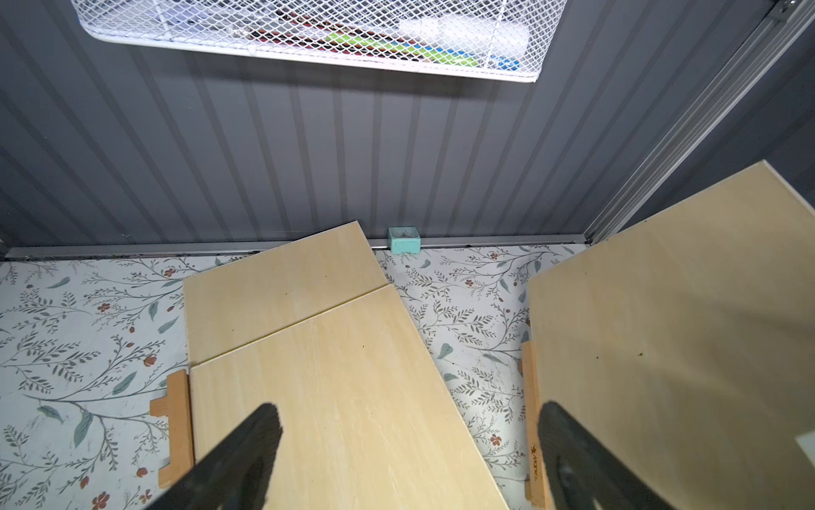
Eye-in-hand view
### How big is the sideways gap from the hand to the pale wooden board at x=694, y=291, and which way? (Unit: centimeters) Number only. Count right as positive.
+24.5

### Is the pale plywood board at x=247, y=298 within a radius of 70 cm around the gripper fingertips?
yes

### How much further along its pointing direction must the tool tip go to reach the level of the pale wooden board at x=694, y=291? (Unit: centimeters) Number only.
14.2

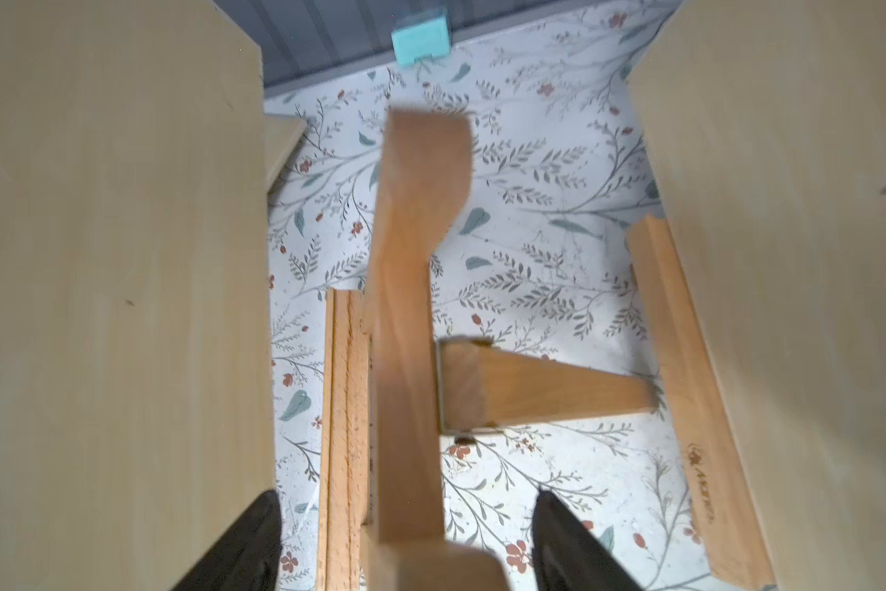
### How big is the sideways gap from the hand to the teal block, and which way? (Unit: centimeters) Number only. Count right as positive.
+0.4

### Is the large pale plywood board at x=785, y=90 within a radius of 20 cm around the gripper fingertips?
no

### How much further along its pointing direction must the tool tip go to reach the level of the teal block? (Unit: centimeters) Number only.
38.7

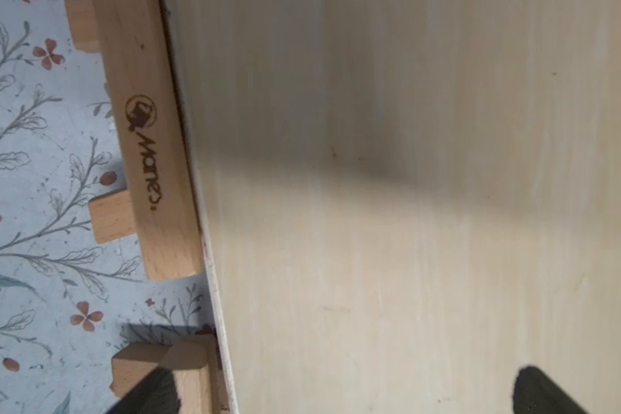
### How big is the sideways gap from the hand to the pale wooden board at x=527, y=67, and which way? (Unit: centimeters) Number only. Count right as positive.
+6.7

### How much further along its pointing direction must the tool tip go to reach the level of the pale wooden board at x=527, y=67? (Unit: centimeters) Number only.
7.4

